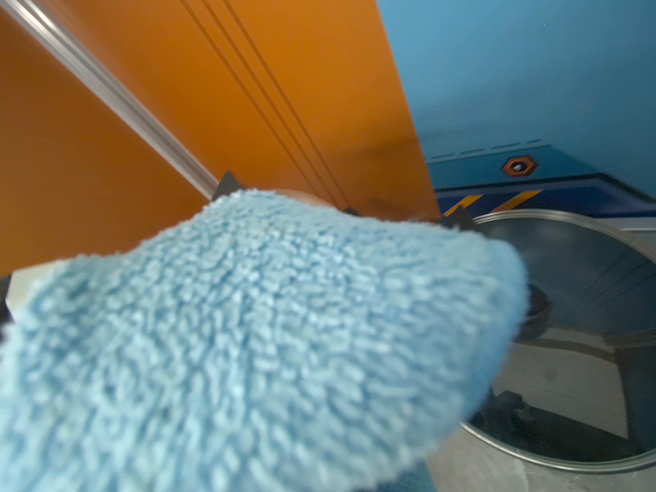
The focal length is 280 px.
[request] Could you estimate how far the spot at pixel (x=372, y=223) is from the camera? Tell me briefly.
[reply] That's 2.6 inches.
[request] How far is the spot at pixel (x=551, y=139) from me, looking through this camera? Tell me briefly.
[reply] It's about 16.9 inches away.
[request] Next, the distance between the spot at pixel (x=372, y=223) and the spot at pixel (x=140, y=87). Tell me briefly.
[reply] That's roughly 30.2 inches.
